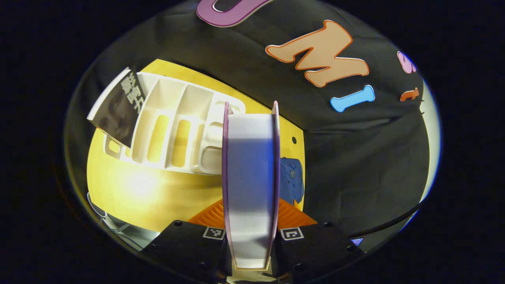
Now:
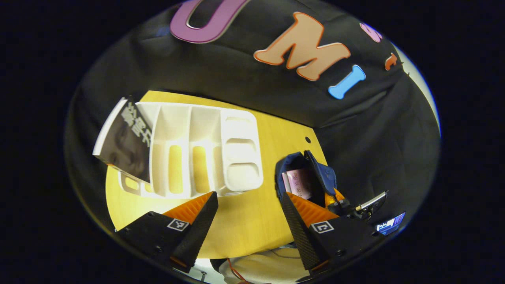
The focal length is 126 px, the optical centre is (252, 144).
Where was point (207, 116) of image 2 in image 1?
[200, 95]
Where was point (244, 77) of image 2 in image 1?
[251, 66]
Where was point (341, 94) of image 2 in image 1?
[342, 108]
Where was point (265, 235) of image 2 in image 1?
hidden
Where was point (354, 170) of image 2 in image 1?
[329, 182]
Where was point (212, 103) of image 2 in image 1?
[212, 83]
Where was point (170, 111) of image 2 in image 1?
[167, 83]
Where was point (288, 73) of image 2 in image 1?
[295, 74]
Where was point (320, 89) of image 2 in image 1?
[322, 97]
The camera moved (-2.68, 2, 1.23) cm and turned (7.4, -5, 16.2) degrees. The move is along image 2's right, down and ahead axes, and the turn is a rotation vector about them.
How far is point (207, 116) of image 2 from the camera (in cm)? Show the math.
Same point in image 1: (200, 95)
Lens distortion: too large to triangulate
Depth ≈ 35.3 cm
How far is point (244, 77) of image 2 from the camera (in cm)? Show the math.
Same point in image 1: (251, 66)
Lens distortion: too large to triangulate
Depth ≈ 44.8 cm
